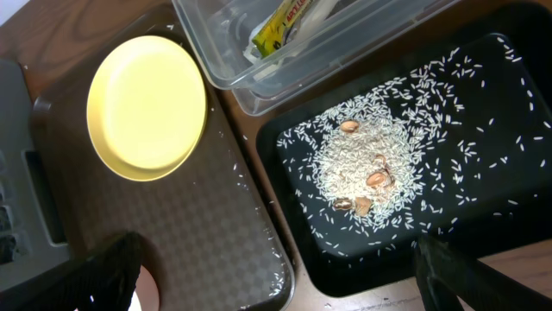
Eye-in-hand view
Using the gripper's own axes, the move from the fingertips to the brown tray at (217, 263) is 7.0 cm left, 19.3 cm down and 18.5 cm forward.
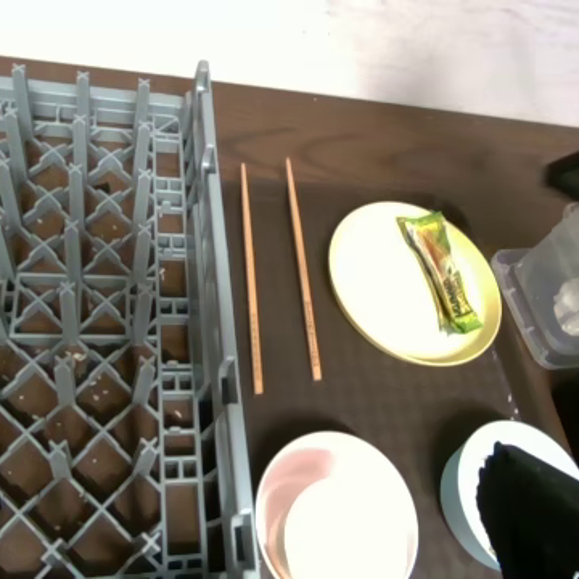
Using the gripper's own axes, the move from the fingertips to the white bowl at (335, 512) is 8.1 cm right, 25.8 cm down and 21.4 cm forward.
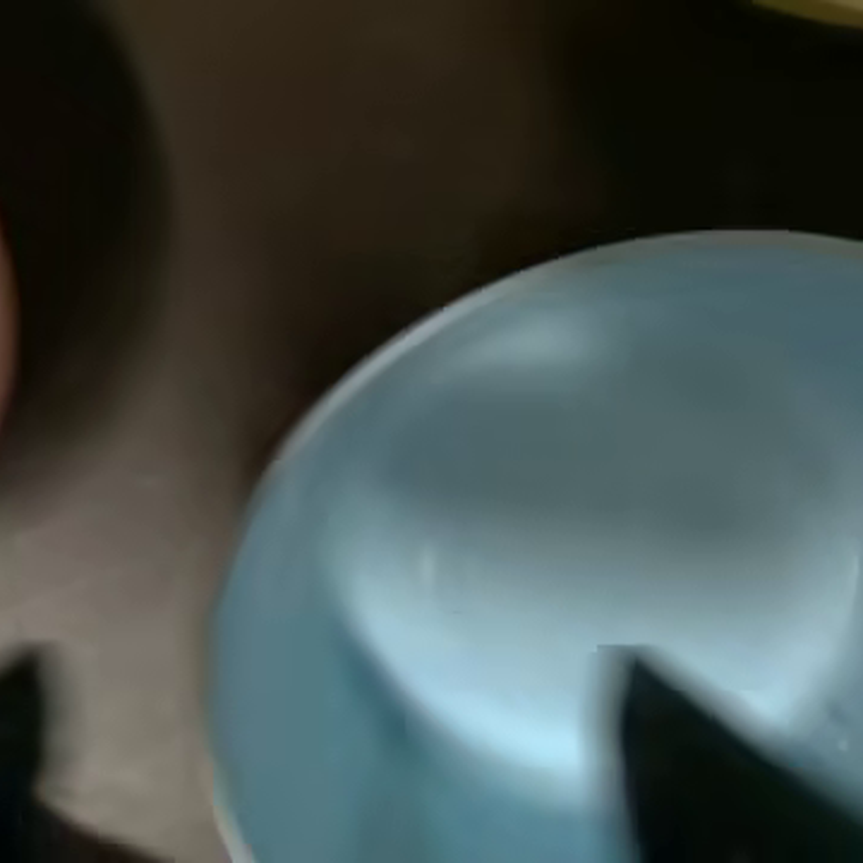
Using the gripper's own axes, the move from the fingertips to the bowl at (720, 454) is 7.1 cm right, 0.9 cm up and 5.4 cm forward.
